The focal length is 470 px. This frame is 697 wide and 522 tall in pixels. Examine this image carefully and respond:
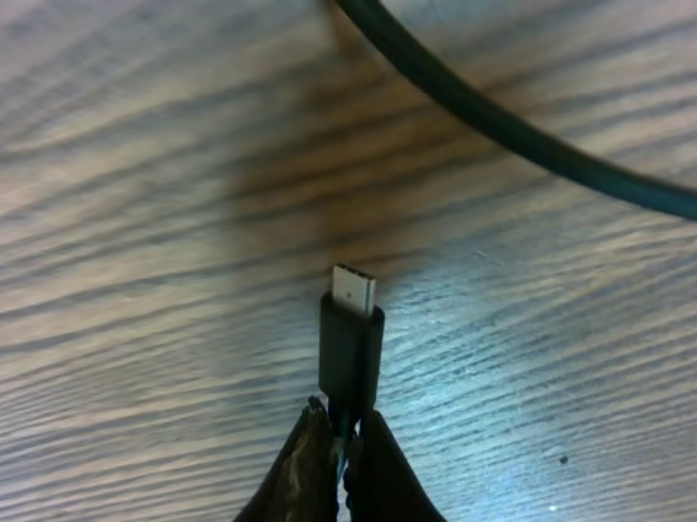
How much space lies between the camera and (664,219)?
0.101m

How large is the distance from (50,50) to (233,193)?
0.149 feet

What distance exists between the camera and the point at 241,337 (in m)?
0.119

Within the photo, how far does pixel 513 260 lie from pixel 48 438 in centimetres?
13.8

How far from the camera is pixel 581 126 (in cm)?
9.4

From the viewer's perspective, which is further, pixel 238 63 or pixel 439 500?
pixel 439 500

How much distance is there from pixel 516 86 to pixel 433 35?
0.019 metres

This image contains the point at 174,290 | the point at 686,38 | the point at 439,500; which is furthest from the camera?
the point at 439,500

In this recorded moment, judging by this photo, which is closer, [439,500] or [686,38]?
[686,38]

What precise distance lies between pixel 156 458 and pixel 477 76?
133 mm

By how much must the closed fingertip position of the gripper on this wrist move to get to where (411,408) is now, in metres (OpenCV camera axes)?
(0.015, 0.005, 0.030)

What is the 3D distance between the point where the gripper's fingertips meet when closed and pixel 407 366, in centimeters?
2.9

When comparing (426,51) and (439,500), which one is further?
(439,500)

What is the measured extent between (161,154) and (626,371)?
12.2cm

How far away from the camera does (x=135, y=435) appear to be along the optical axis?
13.5 centimetres

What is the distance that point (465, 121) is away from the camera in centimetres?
9.5

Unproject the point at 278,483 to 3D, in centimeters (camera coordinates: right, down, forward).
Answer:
(-0.9, 3.0, 6.4)

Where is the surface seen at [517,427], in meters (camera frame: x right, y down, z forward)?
(0.045, 0.045, 0.125)

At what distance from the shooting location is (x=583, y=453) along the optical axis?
128mm

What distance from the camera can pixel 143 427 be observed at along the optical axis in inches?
5.25

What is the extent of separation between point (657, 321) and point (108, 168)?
13.1 cm

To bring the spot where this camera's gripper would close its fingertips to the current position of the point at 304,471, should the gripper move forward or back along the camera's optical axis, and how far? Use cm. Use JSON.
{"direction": "back", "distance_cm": 2.9}

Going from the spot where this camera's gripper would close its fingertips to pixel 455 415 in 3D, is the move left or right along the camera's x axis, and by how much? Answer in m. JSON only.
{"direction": "right", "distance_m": 0.027}

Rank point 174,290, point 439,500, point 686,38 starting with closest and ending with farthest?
1. point 686,38
2. point 174,290
3. point 439,500

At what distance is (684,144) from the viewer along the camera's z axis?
9.4 centimetres

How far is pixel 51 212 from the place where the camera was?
0.358 feet

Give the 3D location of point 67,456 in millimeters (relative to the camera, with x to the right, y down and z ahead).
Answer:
(-83, 58, 140)
